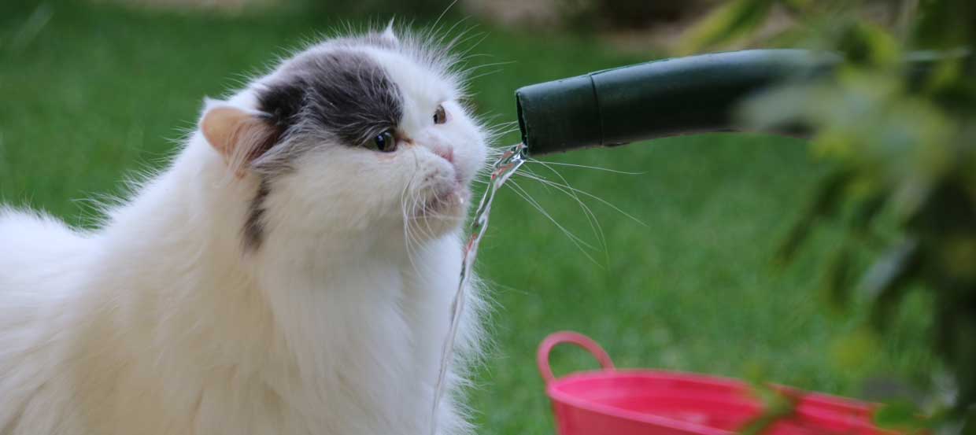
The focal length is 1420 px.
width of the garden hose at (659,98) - 2.9 cm
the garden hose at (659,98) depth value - 56.7 cm
